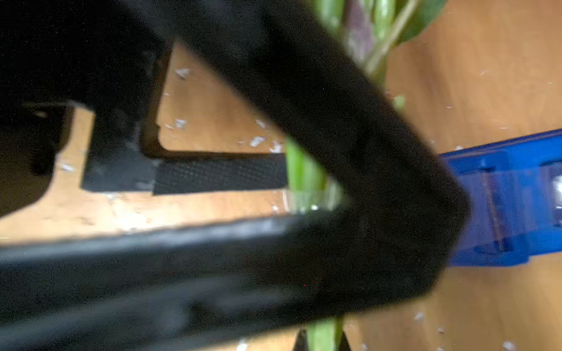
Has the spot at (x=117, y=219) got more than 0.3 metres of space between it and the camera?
no

